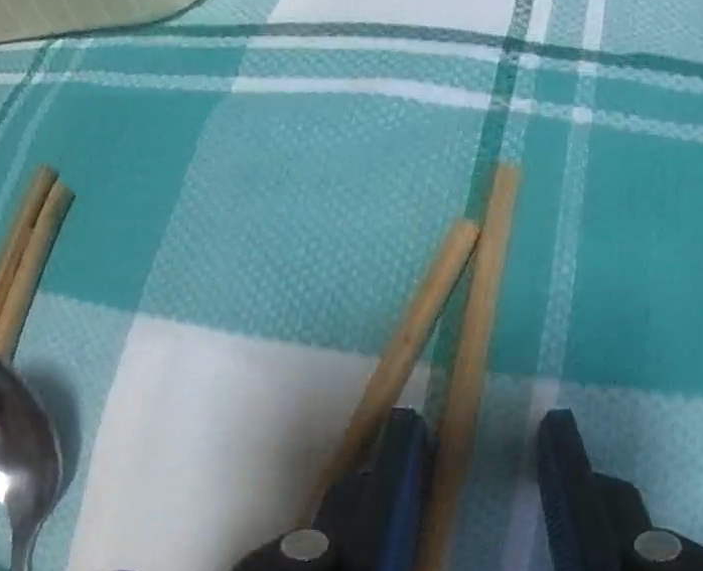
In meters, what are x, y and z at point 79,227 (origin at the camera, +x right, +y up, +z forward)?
(-0.080, 0.016, 0.167)

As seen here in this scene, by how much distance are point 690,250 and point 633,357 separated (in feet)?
0.10

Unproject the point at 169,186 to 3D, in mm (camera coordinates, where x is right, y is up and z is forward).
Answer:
(-51, 26, 165)

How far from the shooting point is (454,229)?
0.465ft

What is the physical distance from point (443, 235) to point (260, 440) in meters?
0.06

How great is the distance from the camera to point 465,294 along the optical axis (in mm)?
136

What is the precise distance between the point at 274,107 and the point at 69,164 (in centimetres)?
6.8

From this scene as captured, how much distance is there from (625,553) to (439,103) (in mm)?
122

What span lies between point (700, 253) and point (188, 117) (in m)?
0.14

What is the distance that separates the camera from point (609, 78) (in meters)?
0.15

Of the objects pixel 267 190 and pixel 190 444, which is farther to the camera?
pixel 267 190

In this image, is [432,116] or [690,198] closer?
[690,198]

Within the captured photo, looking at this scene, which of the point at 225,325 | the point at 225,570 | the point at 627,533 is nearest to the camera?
the point at 627,533

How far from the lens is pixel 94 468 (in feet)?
0.46

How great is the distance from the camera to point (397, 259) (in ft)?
0.47

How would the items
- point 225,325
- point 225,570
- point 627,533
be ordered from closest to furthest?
point 627,533, point 225,570, point 225,325

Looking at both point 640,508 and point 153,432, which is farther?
point 153,432

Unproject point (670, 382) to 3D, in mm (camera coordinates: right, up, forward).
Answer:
(67, -21, 119)

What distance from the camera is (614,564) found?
0.233 feet

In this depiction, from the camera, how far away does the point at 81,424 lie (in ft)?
0.47

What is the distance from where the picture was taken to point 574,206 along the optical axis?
0.456ft

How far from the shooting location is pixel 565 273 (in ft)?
0.44

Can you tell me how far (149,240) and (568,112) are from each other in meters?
0.12
